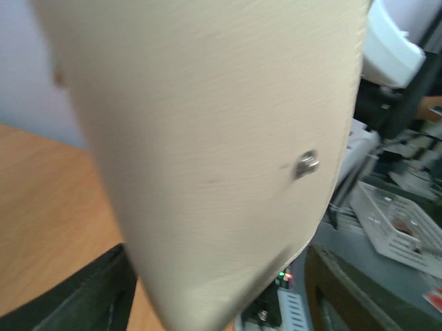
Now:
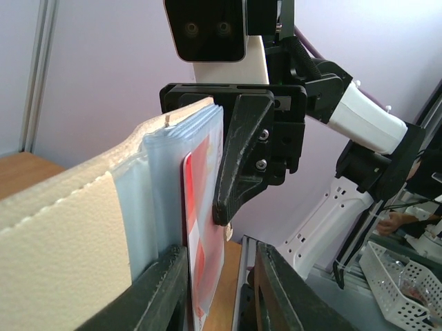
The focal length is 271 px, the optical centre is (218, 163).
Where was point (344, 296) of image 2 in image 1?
[339, 236]
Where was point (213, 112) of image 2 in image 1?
out of view
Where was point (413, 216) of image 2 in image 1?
[398, 154]
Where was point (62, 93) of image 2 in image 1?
[12, 46]
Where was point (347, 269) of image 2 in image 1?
[340, 211]
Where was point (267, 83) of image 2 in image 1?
out of view
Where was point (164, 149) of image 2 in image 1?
out of view
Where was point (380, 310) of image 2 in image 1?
[372, 245]
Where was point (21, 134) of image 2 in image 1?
out of view
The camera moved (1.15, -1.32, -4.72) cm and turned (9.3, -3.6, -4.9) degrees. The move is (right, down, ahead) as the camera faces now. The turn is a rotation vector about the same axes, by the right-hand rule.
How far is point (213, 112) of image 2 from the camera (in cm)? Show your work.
In image 1: out of view, so can't triangulate
Depth: about 11.2 cm
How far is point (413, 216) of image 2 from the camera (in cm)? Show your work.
In image 1: (398, 154)
Lens distortion: small
Corrected for the turn = (398, 154) rotated by (-9.3, 3.6, 4.9) degrees = (424, 216)
Shift in x = 424 - 413 = 11 px
Pixels from centre = 424 - 218 = 206 px
Depth = (focal length * move right - pixels from centre * move ahead) / shift = (271 * 1.15 - 206 * (-4.72)) / 11 = (311.65 - (-972.32)) / 11 = 1283.97 / 11 = 116.7 cm
